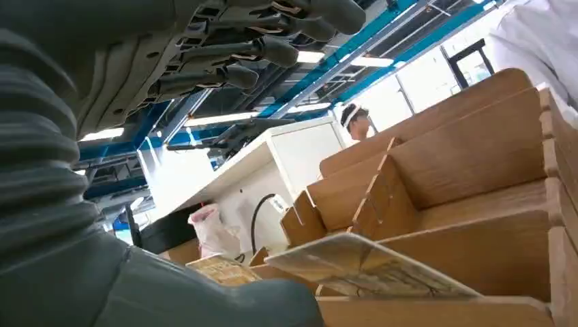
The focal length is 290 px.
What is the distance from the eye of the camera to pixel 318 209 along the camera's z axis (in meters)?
0.323

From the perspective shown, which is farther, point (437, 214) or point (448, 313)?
point (437, 214)

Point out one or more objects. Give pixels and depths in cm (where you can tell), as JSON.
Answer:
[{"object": "box", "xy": [477, 164]}, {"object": "printed card", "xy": [369, 268], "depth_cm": 9.9}]

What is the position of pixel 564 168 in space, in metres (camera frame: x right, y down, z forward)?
(0.112, 0.000, 0.122)

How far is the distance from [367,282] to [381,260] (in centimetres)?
2.6

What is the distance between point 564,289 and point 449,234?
4.9 cm

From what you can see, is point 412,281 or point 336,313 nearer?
point 412,281

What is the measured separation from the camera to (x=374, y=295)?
0.124 metres

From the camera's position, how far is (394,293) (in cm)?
11.6

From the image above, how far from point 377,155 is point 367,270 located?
17.9cm

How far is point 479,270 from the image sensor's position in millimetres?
126

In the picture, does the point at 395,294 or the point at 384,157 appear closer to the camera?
the point at 395,294

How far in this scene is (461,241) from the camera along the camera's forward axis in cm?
12.6

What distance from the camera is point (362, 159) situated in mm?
281

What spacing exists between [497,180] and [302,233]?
177mm

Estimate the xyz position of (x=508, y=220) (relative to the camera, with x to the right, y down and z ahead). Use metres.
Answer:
(0.082, 0.020, 0.112)

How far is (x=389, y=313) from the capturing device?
0.385 feet

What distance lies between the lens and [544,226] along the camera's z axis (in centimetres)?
10.6
